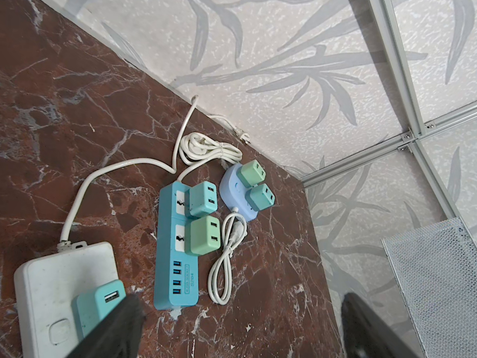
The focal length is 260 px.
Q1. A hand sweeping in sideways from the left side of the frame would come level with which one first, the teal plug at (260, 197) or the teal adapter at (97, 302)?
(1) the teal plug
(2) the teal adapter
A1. (2) the teal adapter

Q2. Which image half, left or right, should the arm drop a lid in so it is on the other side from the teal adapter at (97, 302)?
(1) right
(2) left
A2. (1) right

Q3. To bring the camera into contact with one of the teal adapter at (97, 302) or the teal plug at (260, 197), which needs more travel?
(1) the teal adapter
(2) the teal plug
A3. (2) the teal plug

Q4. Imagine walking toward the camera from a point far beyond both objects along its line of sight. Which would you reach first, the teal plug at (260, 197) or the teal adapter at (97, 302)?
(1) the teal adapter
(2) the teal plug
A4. (2) the teal plug

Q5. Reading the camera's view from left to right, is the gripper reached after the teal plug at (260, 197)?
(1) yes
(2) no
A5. (2) no

